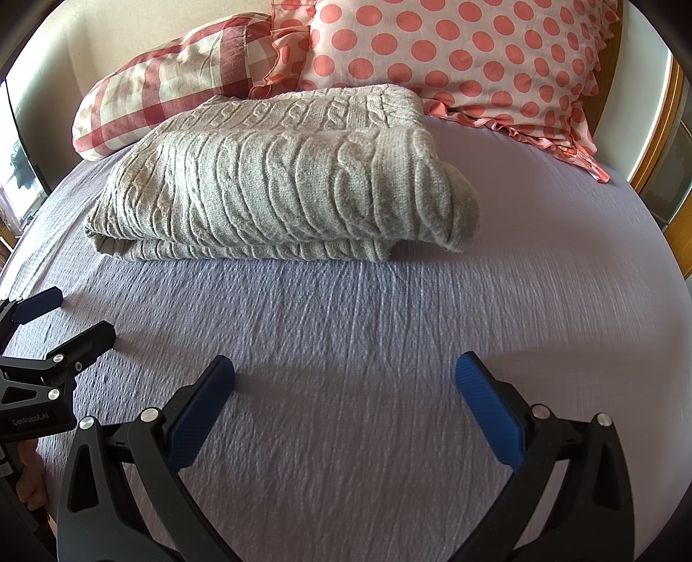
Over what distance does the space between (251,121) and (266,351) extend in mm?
154

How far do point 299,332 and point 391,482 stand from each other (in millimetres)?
81

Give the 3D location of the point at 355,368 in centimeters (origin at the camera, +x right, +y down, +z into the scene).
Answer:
(0.4, 3.9, 11.5)

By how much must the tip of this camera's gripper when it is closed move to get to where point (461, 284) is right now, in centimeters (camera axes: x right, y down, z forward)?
(6.4, -3.5, 0.9)

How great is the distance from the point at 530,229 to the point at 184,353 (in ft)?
0.794

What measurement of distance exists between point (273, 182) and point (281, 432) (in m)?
0.103

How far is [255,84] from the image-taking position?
0.827 feet

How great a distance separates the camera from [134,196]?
114 millimetres

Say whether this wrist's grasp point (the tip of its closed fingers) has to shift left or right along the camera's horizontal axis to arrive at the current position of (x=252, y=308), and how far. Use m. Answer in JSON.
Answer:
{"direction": "left", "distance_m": 0.049}

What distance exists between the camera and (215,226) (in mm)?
113

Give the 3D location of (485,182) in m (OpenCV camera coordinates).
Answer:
(0.120, -0.086, 0.195)

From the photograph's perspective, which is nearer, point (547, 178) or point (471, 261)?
point (471, 261)

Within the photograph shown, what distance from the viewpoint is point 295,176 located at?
92mm

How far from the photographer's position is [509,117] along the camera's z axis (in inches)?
9.82

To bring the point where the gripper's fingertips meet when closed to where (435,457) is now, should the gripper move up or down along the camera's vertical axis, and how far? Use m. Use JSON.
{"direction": "down", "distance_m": 0.038}

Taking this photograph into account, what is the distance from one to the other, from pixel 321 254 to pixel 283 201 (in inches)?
1.85

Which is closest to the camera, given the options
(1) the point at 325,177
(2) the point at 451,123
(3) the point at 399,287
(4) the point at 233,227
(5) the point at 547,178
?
(1) the point at 325,177

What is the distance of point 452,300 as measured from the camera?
0.437ft

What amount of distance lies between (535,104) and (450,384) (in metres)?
0.356

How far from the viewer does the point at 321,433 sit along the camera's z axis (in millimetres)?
98

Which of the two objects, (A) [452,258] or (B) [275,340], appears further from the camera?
(A) [452,258]

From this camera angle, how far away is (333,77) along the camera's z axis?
0.241 meters

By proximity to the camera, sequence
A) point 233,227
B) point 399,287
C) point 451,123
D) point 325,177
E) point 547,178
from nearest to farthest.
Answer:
point 325,177 < point 233,227 < point 399,287 < point 547,178 < point 451,123

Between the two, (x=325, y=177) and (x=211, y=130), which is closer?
(x=325, y=177)

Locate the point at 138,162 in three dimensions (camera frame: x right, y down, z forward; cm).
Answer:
(-14.2, -8.2, 12.7)

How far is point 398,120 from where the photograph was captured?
5.97 inches

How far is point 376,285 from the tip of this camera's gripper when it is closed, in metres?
0.039
